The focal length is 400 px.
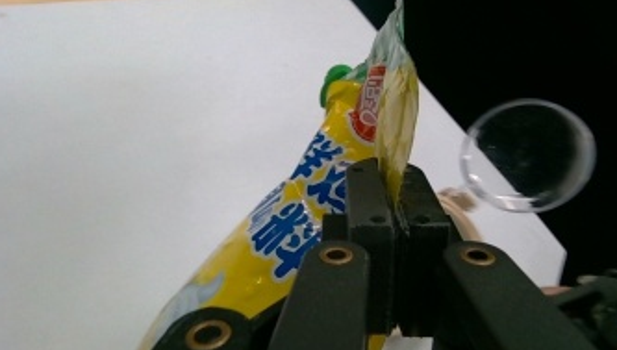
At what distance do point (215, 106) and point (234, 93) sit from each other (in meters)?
0.027

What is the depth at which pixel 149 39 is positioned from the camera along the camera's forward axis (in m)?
0.346

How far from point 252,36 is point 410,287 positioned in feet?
1.263

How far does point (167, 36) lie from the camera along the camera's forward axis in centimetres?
36.0

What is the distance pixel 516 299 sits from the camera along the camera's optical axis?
0.060 m

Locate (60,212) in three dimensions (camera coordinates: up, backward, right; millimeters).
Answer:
(-21, -241, -142)

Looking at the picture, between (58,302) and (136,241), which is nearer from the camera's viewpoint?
(58,302)

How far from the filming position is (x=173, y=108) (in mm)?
322

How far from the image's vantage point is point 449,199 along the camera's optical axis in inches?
11.11

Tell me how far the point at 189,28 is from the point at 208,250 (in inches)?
8.52

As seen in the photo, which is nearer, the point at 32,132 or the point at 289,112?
the point at 32,132

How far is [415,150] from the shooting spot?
466 millimetres

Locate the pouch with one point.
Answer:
(319,215)

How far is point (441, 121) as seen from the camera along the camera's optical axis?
1.754ft

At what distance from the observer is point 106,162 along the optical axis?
27.1cm

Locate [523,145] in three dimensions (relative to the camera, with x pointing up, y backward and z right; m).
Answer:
(0.020, -0.260, 0.145)

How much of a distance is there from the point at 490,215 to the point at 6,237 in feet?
1.499

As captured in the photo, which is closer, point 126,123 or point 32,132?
point 32,132
